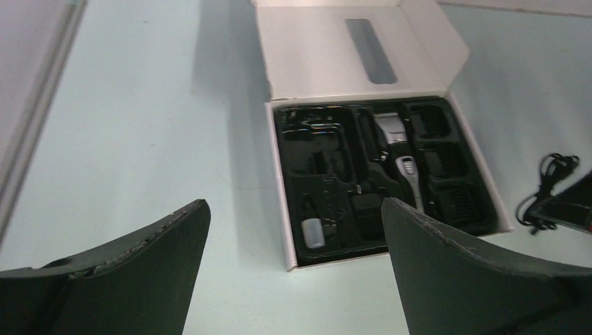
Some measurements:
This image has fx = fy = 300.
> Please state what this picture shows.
The picture shows an open white box with a black compartmented insert resting on a pale surface, with dark gripper fingers in the foreground.
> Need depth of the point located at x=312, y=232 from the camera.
Close to 33.3 centimetres.
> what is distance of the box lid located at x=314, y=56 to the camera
Estimated at 43.9 centimetres.
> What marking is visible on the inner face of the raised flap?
A grey rectangular strip
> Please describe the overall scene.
An open white box lies on a pale, smooth surface, and its black insert holds a few light-coloured items in moulded recesses. A bundled black cord lies to the right of the box. Two dark gripper fingers extend into view from the lower part of the image.
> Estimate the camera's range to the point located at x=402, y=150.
About 39.6 centimetres.
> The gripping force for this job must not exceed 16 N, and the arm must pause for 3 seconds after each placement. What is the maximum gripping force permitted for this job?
The maximum permitted gripping force is 16 N.
